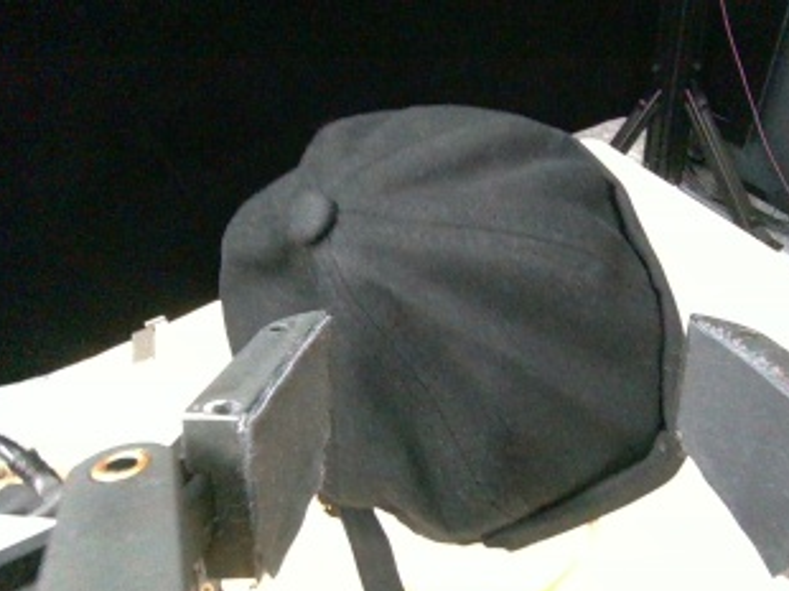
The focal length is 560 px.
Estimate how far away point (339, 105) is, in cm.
105.5
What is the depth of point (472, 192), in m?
0.170
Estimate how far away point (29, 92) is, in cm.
82.6
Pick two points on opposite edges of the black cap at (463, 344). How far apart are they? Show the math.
Physical span ≈ 16.2 cm
Opposite edges: (356, 118), (554, 534)
Apparent span = √((554 − 356)² + (534 − 118)²) = 461 px
